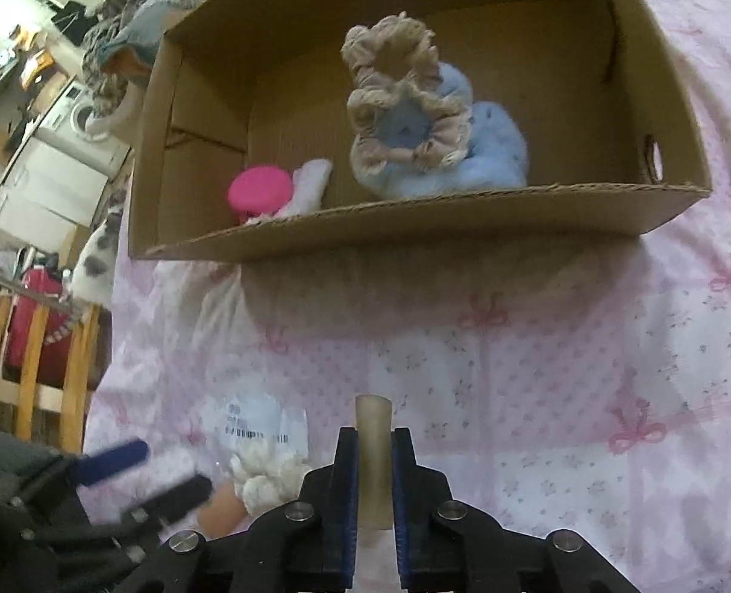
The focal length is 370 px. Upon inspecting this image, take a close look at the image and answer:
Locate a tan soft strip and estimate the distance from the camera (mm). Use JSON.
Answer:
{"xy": [373, 428], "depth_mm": 116}

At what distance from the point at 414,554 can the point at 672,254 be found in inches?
6.95

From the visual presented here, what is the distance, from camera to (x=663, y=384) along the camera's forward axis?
112mm

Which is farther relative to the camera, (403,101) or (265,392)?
(265,392)

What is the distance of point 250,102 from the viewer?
290 millimetres

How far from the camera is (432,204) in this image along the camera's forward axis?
4.60 inches

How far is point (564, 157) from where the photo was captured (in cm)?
17.4

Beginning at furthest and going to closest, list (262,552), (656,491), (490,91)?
(490,91) → (656,491) → (262,552)

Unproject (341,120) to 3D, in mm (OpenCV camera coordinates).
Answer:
(-17, -127, 244)

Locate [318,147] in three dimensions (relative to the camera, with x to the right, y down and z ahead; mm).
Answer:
(-34, -109, 252)

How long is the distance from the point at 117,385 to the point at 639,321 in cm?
40.3

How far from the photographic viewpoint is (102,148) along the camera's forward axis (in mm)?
2159

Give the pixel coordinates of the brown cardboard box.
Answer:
(437,218)

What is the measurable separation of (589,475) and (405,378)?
100 mm

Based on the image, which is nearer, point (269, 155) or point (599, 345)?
point (599, 345)

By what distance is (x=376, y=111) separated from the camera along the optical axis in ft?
0.49

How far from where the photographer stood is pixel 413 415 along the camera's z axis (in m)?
0.17

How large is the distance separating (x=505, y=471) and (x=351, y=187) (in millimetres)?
188

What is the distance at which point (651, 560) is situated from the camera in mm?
80
